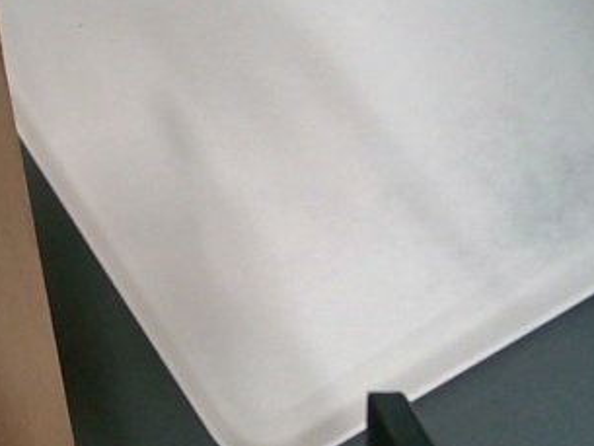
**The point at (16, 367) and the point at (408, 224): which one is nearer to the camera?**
Should be the point at (16, 367).

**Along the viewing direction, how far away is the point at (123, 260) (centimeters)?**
Depth: 39.2 cm.

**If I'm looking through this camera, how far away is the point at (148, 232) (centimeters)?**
Depth: 38.7 cm.

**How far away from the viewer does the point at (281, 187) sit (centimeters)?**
The point at (281, 187) sits about 37.0 cm away.

